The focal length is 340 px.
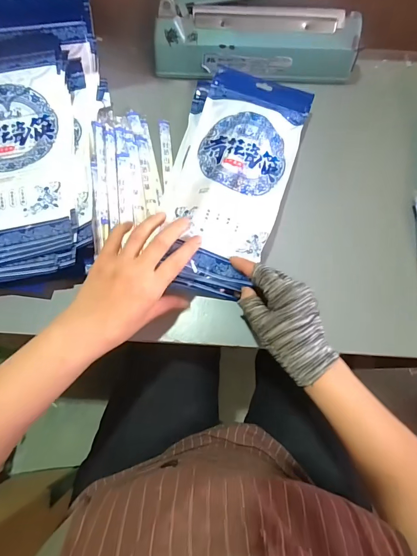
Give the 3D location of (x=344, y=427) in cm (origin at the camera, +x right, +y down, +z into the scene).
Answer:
(13.2, 14.4, 34.0)

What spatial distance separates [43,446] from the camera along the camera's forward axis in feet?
3.029

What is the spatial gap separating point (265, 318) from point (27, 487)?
71.7 centimetres

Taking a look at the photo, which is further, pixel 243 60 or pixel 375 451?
pixel 243 60

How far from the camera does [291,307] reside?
0.346 meters

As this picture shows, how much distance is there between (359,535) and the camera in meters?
0.246

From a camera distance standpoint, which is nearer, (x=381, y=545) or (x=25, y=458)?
(x=381, y=545)

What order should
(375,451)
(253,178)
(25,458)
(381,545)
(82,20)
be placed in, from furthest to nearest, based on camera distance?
(25,458) > (82,20) > (253,178) > (375,451) > (381,545)

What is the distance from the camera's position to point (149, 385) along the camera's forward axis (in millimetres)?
493

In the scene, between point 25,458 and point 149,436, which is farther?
point 25,458

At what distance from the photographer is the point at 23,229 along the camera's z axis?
0.413 meters

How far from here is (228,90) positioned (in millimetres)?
462

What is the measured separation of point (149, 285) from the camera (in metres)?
0.351

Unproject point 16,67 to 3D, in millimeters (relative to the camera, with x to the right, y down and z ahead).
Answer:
(-265, -292, 446)

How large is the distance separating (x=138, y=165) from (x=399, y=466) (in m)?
0.442

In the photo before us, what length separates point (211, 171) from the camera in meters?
0.422

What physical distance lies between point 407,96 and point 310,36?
0.194 metres

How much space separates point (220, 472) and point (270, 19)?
550 mm

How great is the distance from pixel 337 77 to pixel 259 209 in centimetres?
27.2

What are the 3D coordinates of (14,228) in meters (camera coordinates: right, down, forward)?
(-0.238, -0.062, 0.414)

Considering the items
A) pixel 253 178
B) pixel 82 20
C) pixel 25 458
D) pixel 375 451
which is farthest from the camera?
pixel 25 458

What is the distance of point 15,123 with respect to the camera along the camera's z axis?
0.453 meters

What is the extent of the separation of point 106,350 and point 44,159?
271mm
